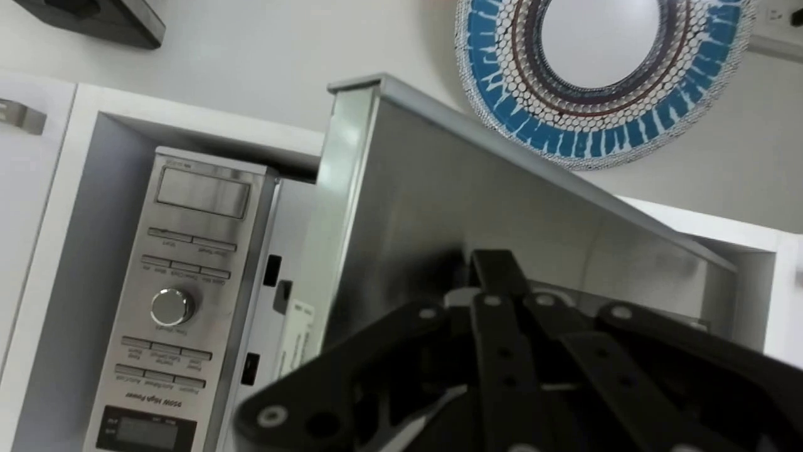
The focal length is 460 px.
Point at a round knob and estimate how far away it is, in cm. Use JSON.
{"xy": [171, 305], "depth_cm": 34.0}
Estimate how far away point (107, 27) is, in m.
0.625
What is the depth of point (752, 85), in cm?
77.5
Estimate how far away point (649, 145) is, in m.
0.734
